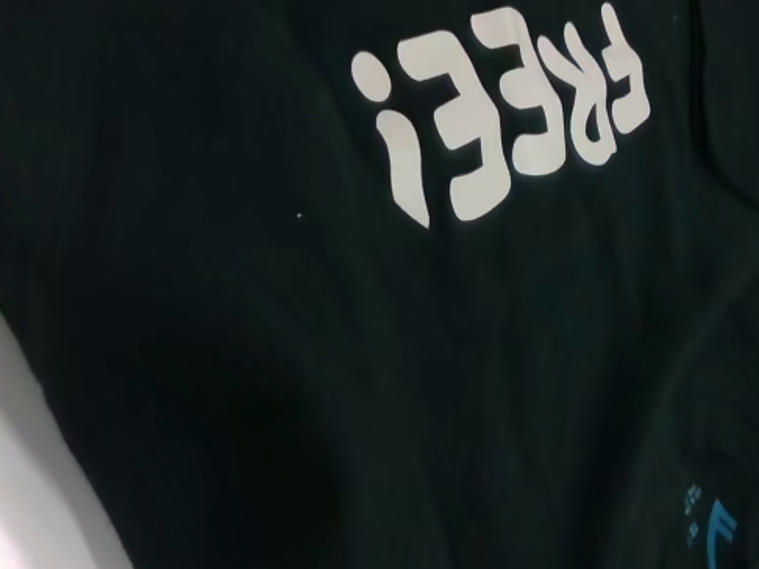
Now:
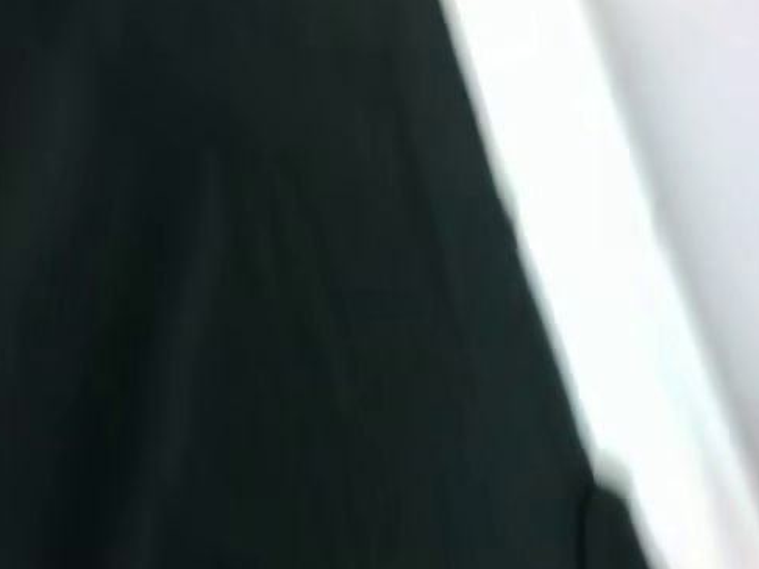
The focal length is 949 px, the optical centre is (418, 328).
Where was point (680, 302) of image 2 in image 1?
out of view
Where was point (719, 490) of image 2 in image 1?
out of view
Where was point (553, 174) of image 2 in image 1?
out of view
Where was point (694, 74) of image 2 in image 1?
out of view
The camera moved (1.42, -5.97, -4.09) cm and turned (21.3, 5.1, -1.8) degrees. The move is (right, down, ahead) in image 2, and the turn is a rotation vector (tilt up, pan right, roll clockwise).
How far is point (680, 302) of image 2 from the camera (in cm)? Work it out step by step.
Same point in image 1: out of view, so can't triangulate
Depth ≈ 84.2 cm
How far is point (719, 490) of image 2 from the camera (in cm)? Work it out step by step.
Same point in image 1: out of view, so can't triangulate
Depth ≈ 74.5 cm
